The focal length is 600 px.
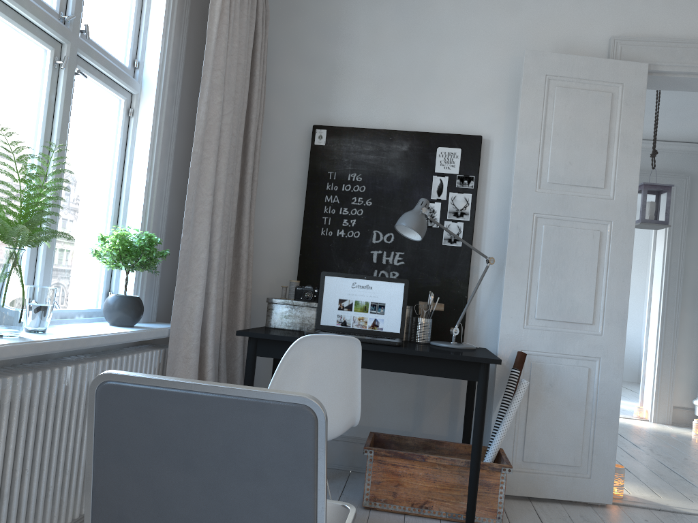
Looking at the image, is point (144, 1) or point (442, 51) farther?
point (442, 51)

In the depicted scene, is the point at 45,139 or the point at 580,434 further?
the point at 580,434

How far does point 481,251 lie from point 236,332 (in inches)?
56.9

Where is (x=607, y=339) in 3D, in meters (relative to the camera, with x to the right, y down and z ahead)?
(1.35, 0.35, 3.15)

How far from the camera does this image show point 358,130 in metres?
3.40

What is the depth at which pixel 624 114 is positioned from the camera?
10.5 feet

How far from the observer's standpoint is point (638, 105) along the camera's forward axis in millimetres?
3198

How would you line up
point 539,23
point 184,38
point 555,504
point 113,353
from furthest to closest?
1. point 539,23
2. point 555,504
3. point 184,38
4. point 113,353

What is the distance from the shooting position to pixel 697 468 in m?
4.22

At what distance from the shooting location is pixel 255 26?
10.7 ft

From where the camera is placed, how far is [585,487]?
3123 mm

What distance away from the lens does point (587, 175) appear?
10.4ft

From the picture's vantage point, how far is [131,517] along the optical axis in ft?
3.56

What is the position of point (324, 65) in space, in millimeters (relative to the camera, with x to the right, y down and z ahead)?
(-144, -1199, 3500)

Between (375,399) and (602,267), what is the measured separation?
1407 mm

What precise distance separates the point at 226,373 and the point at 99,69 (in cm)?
158

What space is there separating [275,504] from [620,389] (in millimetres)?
2619

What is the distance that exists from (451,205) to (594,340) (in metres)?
1.03

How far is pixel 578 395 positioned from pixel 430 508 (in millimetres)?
1017

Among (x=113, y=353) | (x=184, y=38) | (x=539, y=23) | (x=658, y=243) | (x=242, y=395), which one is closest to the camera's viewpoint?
(x=242, y=395)

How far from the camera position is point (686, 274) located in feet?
19.9

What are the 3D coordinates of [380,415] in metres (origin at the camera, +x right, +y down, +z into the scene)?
(0.17, 0.79, 3.37)
